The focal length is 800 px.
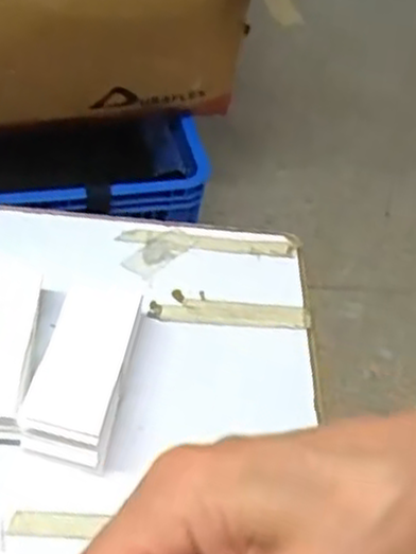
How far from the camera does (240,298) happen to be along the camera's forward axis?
39.1cm

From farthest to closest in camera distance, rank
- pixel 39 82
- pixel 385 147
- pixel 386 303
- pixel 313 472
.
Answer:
pixel 385 147
pixel 386 303
pixel 39 82
pixel 313 472

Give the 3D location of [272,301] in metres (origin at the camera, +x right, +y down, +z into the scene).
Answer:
(0.031, 0.011, 0.393)

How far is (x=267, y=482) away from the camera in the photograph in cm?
21.9

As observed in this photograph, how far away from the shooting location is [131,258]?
1.296 feet

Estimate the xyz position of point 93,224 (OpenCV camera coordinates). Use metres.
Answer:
(-0.058, -0.027, 0.402)

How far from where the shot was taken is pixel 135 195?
1.071 metres

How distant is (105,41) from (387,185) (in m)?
0.768

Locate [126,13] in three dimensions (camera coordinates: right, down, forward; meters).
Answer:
(-0.104, -0.341, 0.997)

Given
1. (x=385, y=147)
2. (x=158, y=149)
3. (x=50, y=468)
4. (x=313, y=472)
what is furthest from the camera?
(x=385, y=147)

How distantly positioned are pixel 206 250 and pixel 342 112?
142.2cm

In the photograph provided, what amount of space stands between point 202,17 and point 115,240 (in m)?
0.725

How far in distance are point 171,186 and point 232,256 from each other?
700 mm

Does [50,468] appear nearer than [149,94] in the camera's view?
Yes

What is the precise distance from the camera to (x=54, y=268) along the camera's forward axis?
381mm

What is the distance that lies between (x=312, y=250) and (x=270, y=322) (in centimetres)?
112.2

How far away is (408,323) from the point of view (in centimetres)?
142.2

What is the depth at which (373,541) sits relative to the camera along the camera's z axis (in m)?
0.213

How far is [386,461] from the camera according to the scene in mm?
226

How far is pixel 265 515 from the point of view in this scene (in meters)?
0.214

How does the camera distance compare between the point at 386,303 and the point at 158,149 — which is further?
the point at 386,303

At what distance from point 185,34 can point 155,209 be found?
0.243 m
